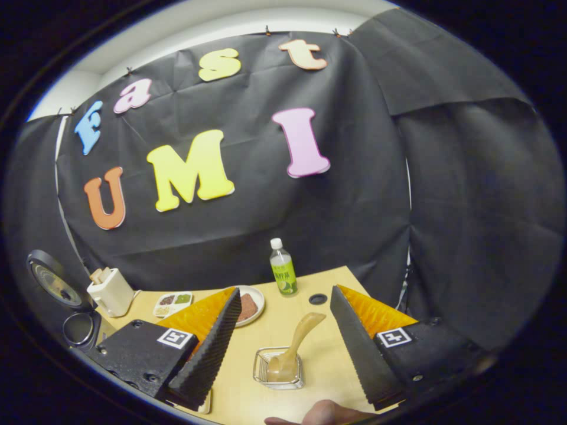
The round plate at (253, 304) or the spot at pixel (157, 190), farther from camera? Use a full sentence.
As for the round plate at (253, 304) and the spot at pixel (157, 190), the farther away is the spot at pixel (157, 190).
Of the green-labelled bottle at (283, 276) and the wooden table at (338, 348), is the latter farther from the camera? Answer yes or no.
No
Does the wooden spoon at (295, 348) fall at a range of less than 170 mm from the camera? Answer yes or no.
No
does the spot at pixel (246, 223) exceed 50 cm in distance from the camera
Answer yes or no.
Yes
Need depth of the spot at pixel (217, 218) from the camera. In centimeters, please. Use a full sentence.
The spot at pixel (217, 218) is at a depth of 72.6 cm.
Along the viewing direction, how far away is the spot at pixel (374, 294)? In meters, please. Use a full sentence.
In camera coordinates, the spot at pixel (374, 294) has a depth of 0.875 m.
